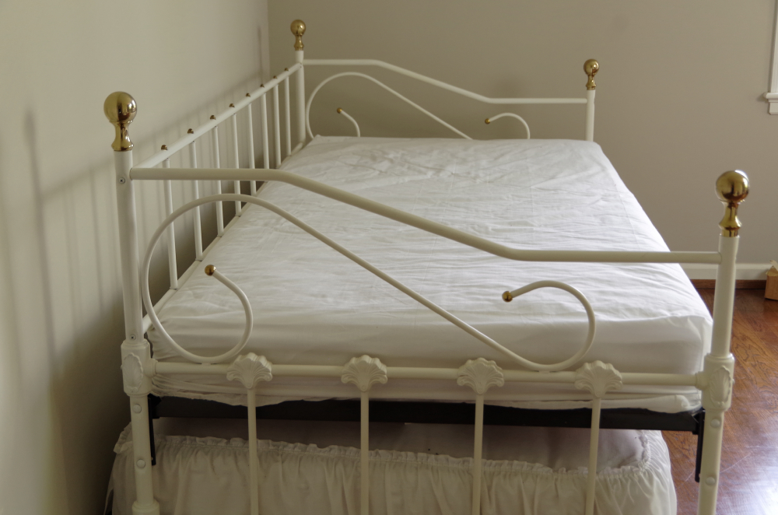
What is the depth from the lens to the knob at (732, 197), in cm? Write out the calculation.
Edges: (731, 170), (731, 237)
True size parallel to the image plane: about 11.3 cm
Size in the image = 237 - 170 = 67 px
Focal length: about 990 px
Distance from the camera = focal length * true size / size in the image = 990 * 11.3 / 67 = 167.0 cm
